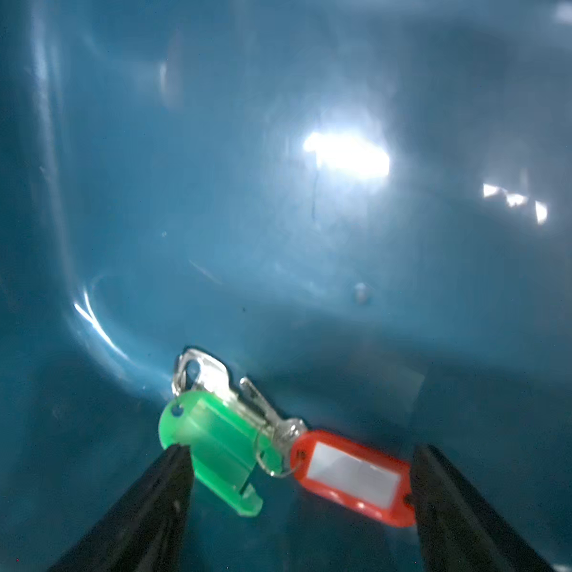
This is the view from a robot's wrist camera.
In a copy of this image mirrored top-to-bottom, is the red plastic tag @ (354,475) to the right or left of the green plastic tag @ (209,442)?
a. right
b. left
a
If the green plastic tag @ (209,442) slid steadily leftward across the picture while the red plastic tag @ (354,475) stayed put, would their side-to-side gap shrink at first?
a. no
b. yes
a
